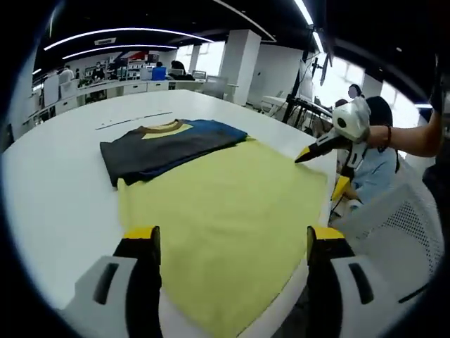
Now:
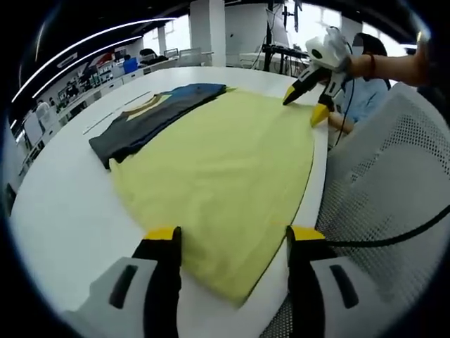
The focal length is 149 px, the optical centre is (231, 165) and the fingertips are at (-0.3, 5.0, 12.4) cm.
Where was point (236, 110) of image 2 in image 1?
[253, 167]
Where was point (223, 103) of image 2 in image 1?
[242, 153]
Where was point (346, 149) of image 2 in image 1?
[346, 224]
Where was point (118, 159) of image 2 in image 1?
[127, 181]
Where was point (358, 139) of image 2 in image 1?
[360, 217]
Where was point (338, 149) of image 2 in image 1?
[339, 223]
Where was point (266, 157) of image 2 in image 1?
[273, 226]
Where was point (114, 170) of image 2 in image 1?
[122, 192]
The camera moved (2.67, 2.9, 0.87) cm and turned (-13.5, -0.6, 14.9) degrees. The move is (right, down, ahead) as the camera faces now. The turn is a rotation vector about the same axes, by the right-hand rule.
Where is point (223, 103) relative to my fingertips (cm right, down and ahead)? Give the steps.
Match in image 1: (242, 153)
Lens distortion: small
Corrected for the turn = (242, 153) rotated by (13.5, 0.6, -14.9) degrees = (236, 114)
Disparity in x = 236 - 223 = 13 px
Pixels from centre = 236 - 231 = 5 px
Depth = (focal length * move right - pixels from centre * move ahead) / disparity = (149 * 2.67 - 5 * 0.87) / 13 = (397.83 - 4.35) / 13 = 393.48 / 13 = 30.3 cm
Right of the camera: about -1.7 cm
Down from the camera: about -13.3 cm
From the fingertips = (right, down, depth) - fingertips = (-1.7, -13.3, 30.3) - (-0.3, 5.0, 12.4) = (-1.4, -18.3, 17.9) cm
Would closing now pinch that exact spot? no
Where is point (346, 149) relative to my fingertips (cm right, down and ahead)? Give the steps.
Match in image 1: (346, 224)
Lens distortion: too large to triangulate
Depth by eye: about 16.0 cm
Right of the camera: about 16.0 cm
Down from the camera: about -2.2 cm
From the fingertips = (right, down, depth) - fingertips = (16.0, -2.2, 16.0) - (-0.3, 5.0, 12.4) = (16.3, -7.2, 3.6) cm
Would closing now pinch that exact spot? no
